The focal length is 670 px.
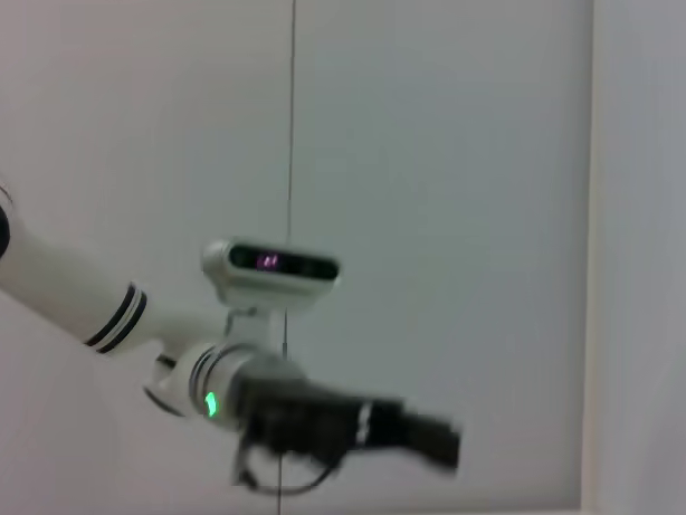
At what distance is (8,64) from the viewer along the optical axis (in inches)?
28.06

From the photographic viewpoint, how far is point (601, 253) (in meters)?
0.784

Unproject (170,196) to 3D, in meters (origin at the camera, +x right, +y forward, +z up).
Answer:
(-0.187, 0.737, 0.067)

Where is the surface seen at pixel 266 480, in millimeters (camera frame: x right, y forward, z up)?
(-84, 749, -246)

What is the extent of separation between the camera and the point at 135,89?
732 millimetres

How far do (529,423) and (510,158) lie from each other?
1.029ft

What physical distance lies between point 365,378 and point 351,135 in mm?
276

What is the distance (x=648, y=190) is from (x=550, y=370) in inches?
9.27

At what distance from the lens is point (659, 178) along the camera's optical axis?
0.696m

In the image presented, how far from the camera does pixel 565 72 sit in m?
0.802

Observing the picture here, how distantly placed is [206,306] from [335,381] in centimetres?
16.6

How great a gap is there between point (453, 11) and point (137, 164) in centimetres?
39.8

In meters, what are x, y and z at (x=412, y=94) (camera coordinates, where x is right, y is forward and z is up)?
(0.080, 0.778, 0.188)

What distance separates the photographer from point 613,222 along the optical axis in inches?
30.05

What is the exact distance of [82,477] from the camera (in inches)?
28.37

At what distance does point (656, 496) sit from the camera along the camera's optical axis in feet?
2.247

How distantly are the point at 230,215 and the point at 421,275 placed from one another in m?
0.227

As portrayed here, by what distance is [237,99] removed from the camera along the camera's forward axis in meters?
0.748
